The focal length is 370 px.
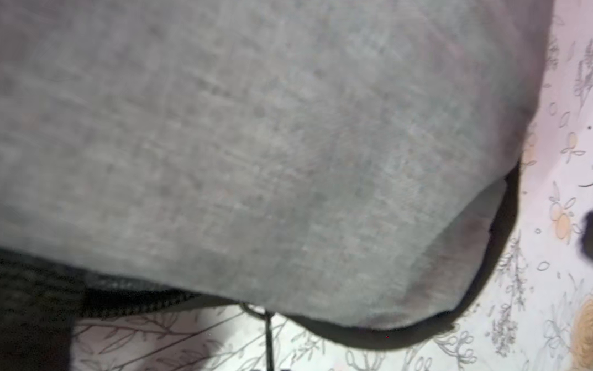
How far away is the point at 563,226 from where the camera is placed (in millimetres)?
197

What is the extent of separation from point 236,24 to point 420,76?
1.44 inches

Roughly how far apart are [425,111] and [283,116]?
0.101 feet

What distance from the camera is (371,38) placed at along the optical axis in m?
0.062

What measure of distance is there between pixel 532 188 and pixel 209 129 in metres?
0.180

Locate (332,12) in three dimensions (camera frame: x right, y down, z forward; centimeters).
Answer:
(0.6, -2.5, 5.7)

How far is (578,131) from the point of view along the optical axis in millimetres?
200

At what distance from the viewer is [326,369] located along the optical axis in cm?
13.2

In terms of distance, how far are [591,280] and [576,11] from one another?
0.442ft

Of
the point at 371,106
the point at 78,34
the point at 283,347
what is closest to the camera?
the point at 78,34

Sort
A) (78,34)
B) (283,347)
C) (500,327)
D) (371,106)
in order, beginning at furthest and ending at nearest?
(500,327) → (283,347) → (371,106) → (78,34)

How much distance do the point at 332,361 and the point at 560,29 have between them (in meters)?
0.185

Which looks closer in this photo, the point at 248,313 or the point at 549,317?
the point at 248,313

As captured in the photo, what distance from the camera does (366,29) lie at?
0.061 metres

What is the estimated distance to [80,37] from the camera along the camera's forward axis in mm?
46

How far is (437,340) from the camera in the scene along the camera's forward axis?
15.8cm

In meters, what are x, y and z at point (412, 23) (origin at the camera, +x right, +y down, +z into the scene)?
(0.020, -0.027, 0.065)

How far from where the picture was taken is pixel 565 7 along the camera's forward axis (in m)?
0.189

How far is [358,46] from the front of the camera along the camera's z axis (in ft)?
0.201

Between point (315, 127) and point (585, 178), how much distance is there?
209mm

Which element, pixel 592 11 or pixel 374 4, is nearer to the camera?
pixel 374 4

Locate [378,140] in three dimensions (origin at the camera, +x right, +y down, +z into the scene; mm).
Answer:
(15, -8, 69)
